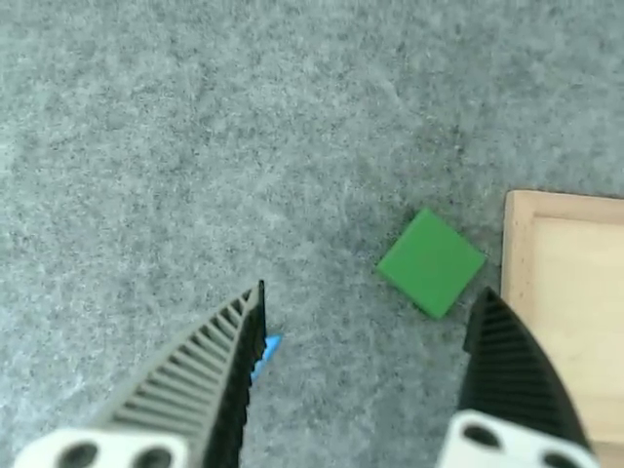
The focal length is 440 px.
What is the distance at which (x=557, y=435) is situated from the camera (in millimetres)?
75

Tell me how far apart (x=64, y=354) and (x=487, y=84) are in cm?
20.8

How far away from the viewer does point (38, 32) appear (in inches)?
6.77

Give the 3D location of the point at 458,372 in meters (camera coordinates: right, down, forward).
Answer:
(0.066, 0.060, 0.188)

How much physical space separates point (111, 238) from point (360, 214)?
101 millimetres

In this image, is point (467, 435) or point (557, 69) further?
point (557, 69)

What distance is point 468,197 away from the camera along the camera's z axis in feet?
0.623

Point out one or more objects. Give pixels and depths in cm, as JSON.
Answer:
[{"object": "green square", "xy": [432, 260], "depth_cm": 17.9}, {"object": "tray", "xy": [565, 293], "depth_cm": 18.0}]

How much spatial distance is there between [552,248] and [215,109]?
148 mm

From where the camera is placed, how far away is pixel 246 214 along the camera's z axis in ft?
0.592

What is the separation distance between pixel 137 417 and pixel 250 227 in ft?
0.347

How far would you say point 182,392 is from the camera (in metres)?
0.087

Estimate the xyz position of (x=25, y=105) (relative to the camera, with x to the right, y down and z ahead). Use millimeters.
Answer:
(-108, -49, 173)

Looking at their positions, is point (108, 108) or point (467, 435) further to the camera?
point (108, 108)

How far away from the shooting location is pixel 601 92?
0.193 m

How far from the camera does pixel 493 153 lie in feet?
0.630

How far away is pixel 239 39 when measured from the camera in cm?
18.0
